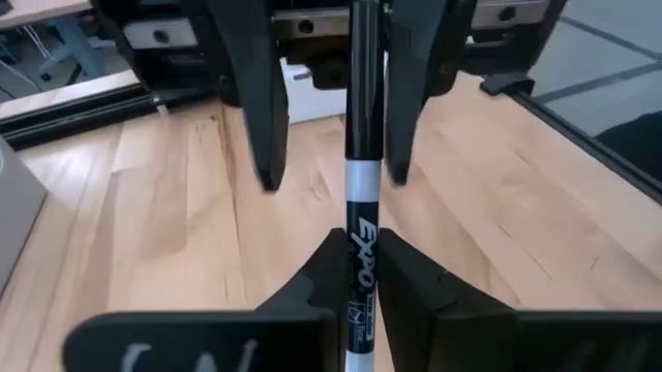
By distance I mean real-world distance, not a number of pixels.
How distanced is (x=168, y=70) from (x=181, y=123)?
12.39 inches

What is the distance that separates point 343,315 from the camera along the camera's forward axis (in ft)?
0.238

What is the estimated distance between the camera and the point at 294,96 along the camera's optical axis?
1.236 feet

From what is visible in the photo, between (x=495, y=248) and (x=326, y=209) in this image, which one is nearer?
(x=495, y=248)

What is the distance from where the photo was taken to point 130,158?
16.05 inches

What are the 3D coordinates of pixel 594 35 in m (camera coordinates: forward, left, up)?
(2.015, -1.585, 0.934)

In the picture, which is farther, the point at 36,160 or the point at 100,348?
the point at 36,160

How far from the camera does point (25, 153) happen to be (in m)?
0.448

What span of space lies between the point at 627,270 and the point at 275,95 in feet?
0.900

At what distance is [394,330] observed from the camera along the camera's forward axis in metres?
0.082

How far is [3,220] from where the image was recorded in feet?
1.018

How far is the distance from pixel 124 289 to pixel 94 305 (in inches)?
0.95

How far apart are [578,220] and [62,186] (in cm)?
53.0

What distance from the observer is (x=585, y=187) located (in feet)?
0.943

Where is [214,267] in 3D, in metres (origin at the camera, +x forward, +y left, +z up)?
(0.281, 0.100, -0.066)

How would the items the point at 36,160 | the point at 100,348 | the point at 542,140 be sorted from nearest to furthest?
the point at 100,348 → the point at 542,140 → the point at 36,160

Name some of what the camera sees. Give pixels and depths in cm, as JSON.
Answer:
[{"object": "slim black-and-white plastic marker", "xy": [361, 196], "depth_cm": 9.3}]

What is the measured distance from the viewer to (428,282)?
0.069m
